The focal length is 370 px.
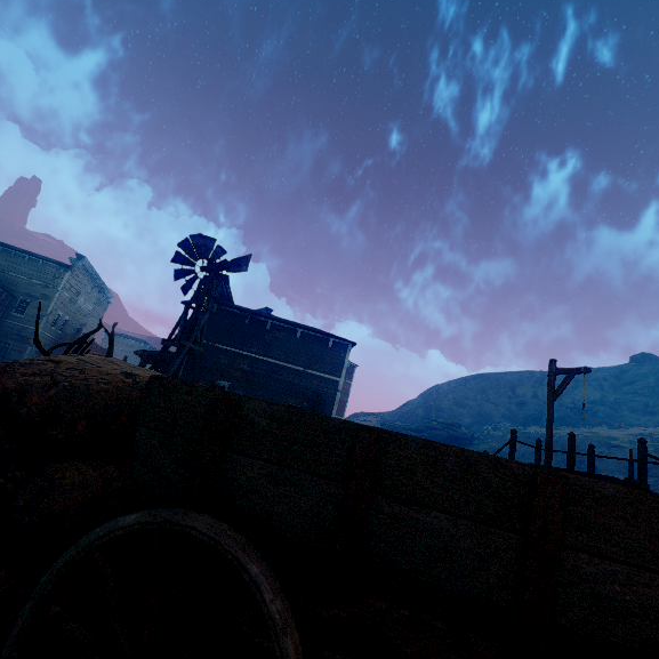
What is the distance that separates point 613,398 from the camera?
2404 inches

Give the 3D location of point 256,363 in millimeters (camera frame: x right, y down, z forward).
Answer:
(-3758, 1756, 18707)

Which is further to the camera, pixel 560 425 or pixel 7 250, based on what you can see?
pixel 560 425

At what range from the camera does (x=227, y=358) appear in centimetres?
1856

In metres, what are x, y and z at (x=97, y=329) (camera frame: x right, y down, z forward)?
(-3.08, 0.00, 4.84)

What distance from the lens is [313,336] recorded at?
19.6 m

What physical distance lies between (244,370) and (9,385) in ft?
54.1

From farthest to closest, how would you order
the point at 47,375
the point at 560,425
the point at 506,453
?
the point at 560,425 → the point at 506,453 → the point at 47,375

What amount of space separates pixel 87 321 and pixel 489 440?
55.7 meters

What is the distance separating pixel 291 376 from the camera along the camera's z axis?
18.8m

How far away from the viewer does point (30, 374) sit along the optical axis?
2410 millimetres

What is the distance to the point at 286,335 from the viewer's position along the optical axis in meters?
19.4

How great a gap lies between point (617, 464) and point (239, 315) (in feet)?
142

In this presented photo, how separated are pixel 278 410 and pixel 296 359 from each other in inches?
694

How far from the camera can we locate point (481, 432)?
58.1m

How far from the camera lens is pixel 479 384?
7392cm

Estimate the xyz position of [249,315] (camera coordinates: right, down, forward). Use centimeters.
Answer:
(-422, -72, 1920)

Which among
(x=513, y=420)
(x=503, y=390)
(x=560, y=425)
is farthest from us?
(x=503, y=390)

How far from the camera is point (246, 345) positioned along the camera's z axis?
62.0ft

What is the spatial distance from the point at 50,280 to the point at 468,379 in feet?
233

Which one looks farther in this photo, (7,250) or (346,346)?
(7,250)

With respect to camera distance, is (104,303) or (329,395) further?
(104,303)

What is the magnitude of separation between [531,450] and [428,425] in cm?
1350
